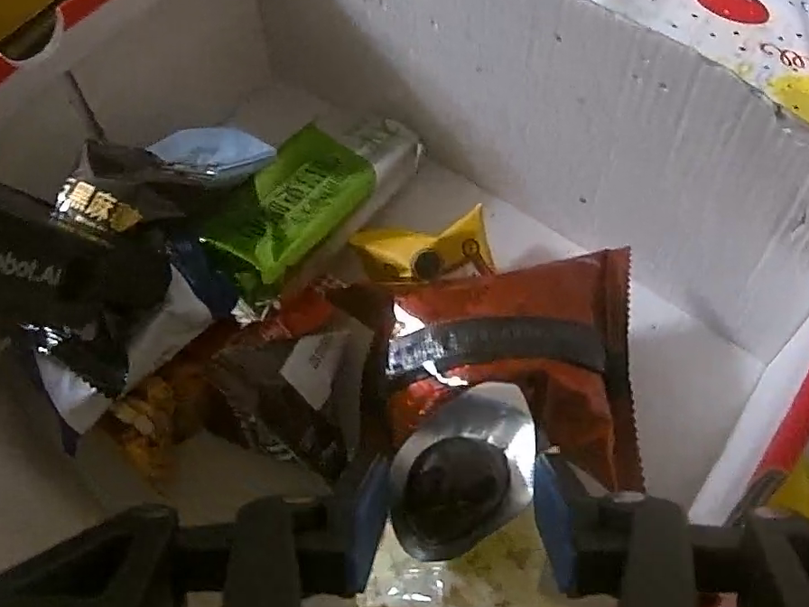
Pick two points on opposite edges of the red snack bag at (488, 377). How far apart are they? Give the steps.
Actual span ≈ 7.5 cm
Opposite edges: (365, 385), (628, 369)
Span in pixels = sqrt((628 - 365)^2 + (385 - 369)^2) = 263 px
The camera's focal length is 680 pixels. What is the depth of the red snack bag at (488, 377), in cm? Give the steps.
Distance = focal length * actual span / span in pixels = 680 * 7.5 / 263 = 19.4 cm
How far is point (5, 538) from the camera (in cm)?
12.1
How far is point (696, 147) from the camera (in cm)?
18.5
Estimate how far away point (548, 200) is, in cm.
24.8
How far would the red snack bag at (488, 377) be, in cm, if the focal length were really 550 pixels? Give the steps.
Distance = focal length * actual span / span in pixels = 550 * 7.5 / 263 = 15.7 cm
